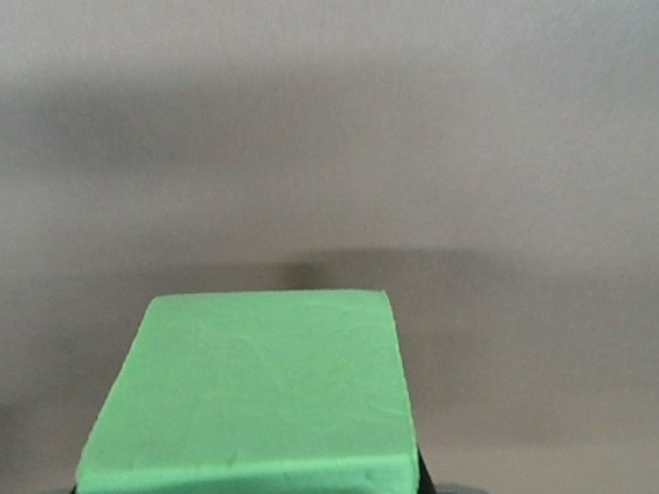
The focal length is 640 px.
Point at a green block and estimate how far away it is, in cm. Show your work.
Location: (249, 464)
Edge pixels: (85, 448), (416, 448)
Size in the image = 416 − 85 = 331 px
Real size ≈ 5.8 cm
Depth = focal length × real size ÷ size in the image = 640 × 5.8 ÷ 331 = 11.2 cm
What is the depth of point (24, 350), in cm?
22.1
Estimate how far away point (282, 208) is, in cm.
19.8
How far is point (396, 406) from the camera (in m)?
0.120
